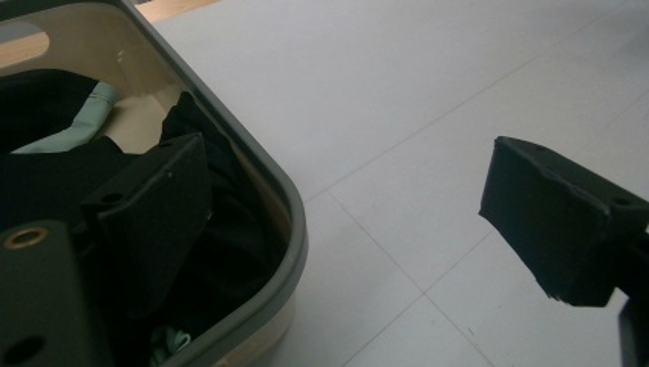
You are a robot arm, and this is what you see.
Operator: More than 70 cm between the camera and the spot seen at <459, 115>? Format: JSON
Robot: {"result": false}
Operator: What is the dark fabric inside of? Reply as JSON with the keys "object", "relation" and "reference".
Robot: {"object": "dark fabric", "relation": "in", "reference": "basket"}
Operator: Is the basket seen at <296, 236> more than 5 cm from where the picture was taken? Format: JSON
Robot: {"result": true}
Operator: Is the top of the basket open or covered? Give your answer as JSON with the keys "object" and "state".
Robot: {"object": "basket", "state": "open"}
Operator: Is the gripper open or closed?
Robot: It is open.
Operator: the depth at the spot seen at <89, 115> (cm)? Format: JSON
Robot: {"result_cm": 24.7}
